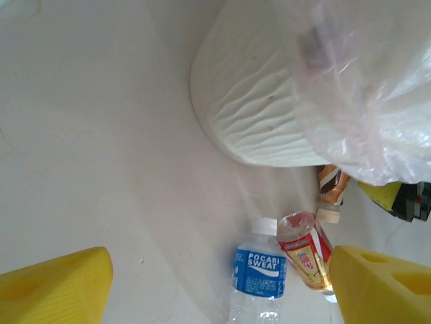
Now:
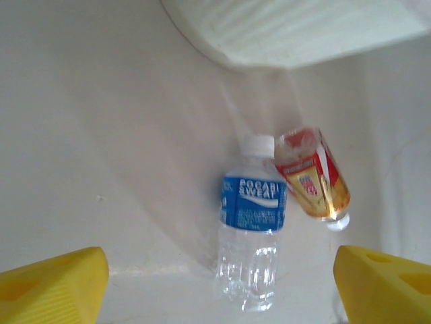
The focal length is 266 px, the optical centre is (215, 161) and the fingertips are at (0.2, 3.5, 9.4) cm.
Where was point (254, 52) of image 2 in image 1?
[261, 159]
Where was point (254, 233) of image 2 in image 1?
[259, 299]
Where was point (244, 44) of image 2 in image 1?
[254, 154]
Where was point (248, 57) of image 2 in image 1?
[257, 161]
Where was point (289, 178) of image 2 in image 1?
[289, 253]
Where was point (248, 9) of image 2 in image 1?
[256, 138]
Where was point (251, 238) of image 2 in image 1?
[256, 302]
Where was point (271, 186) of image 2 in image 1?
[273, 260]
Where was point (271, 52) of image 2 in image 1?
[273, 160]
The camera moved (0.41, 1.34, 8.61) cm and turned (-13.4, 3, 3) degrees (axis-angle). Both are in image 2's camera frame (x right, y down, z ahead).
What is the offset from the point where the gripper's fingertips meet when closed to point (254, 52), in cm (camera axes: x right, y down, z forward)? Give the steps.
Match in image 1: (261, 159)
Lens distortion: small
Corrected for the turn = (261, 159) rotated by (13.4, -3, -3) degrees = (246, 94)
Parallax in y = 94 - 52 = 42 px
Pixels from centre = 94 - 161 = -67 px
Depth = (focal length × move down - pixels from centre × move ahead) / parallax = (266 × 1.34 - (-67) × 8.61) / 42 = (356.44 - (-576.87)) / 42 = 933.31 / 42 = 22.2 cm
Right of the camera = (x - centre x) × depth / focal length = (254 - 215) × 22.2 / 266 = 3.3 cm
Down from the camera = (y - centre y) × depth / focal length = (52 - 161) × 22.2 / 266 = -9.1 cm
From the fingertips = (right, down, depth) - fingertips = (3.3, -9.1, 22.2) - (0.2, 3.5, 9.4) = (3.1, -12.6, 12.8) cm
Between the fingers? no
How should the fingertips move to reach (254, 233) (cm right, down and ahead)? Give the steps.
Match in image 1: (259, 299)
Lens distortion: small
Corrected for the turn = (259, 299) rotated by (13.4, -3, -3) degrees = (247, 225)
Parallax in y = 225 - 233 = -8 px, too small to triangulate
Estimated depth ≈ 23.6 cm
Right of the camera = (x - centre x) × depth / focal length = (254 - 215) × 23.6 / 266 = 3.5 cm
Down from the camera = (y - centre y) × depth / focal length = (233 - 161) × 23.6 / 266 = 6.4 cm
From the fingertips = (right, down, depth) - fingertips = (3.5, 6.4, 23.6) - (0.2, 3.5, 9.4) = (3.3, 2.9, 14.2) cm
Between the fingers? no
